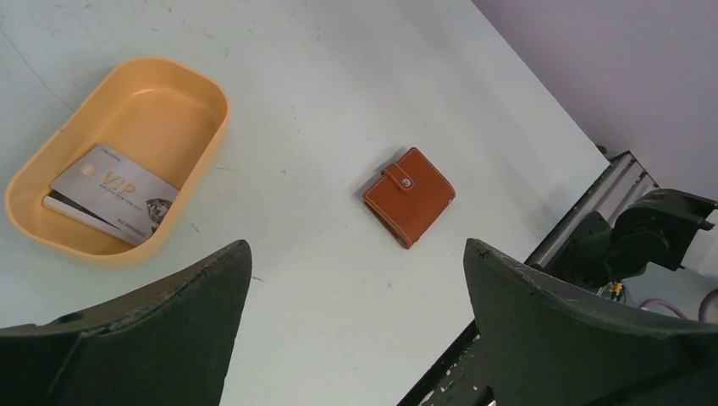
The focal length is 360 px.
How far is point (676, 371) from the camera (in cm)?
5.2
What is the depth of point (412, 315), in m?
0.37
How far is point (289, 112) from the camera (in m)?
0.42
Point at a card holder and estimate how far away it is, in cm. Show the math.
Location: (412, 194)
Edges: (384, 170), (432, 222)
Apparent size = sqrt((432 - 384)^2 + (222 - 170)^2) = 71 px
True size ≈ 8.1 cm
Depth = focal length * true size / apparent size = 360 * 8.1 / 71 = 41.1 cm
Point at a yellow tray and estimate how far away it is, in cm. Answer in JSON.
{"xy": [153, 112], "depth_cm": 35.2}
